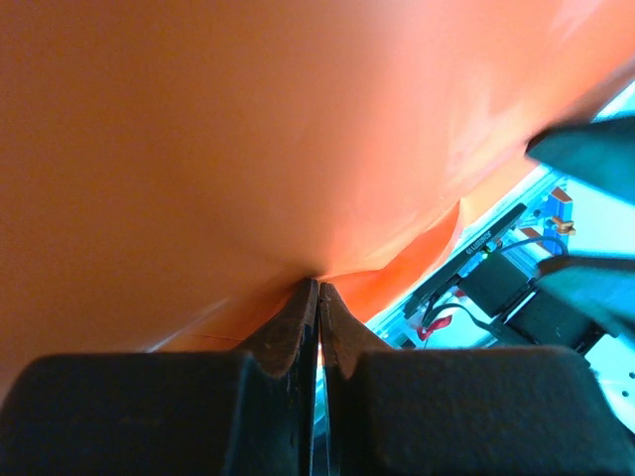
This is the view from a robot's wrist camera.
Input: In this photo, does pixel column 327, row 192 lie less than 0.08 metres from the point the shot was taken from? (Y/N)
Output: N
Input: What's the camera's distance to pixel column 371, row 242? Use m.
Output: 0.154
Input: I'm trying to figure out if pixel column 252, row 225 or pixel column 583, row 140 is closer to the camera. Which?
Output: pixel column 252, row 225
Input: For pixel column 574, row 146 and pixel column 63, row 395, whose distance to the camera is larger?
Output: pixel column 574, row 146
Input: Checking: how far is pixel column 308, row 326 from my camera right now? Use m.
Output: 0.098
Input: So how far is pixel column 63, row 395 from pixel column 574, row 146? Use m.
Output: 0.160
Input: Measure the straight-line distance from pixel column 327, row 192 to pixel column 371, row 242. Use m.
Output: 0.050
